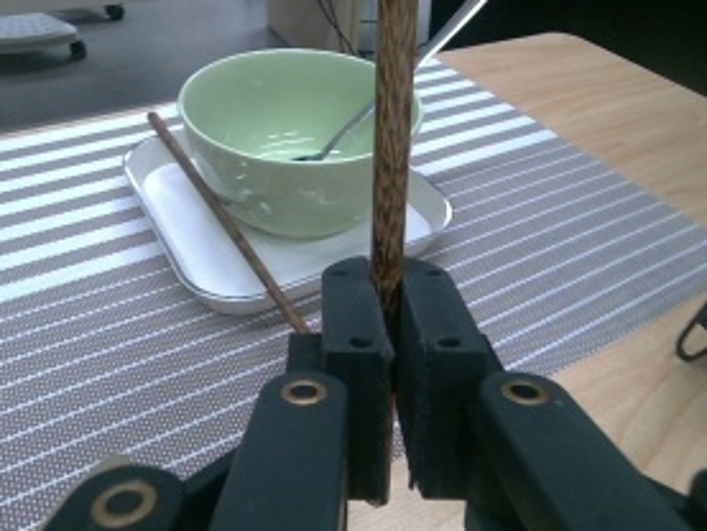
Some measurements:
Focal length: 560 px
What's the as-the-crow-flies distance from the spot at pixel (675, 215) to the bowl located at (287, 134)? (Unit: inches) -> 9.6 inches.
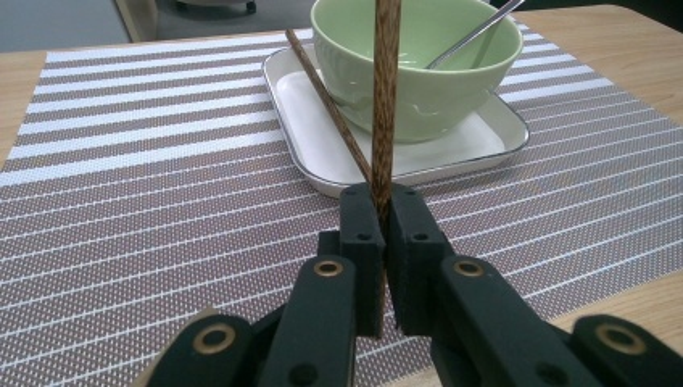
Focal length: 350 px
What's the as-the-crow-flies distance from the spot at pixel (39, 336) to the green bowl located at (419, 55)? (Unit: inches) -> 10.4 inches.
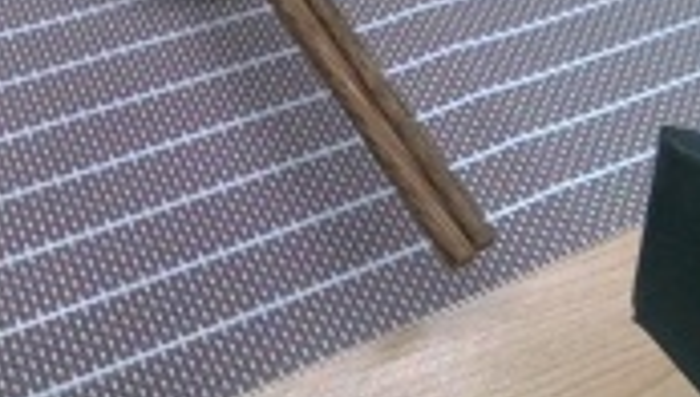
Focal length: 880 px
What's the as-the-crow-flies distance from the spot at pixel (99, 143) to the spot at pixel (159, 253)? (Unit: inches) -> 1.0 inches.
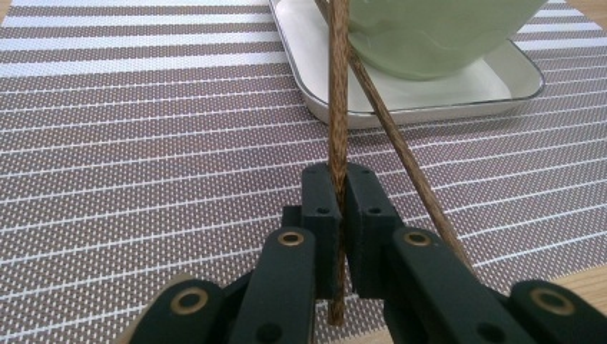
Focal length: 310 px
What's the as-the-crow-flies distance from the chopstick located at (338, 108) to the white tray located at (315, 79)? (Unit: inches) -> 3.7 inches.
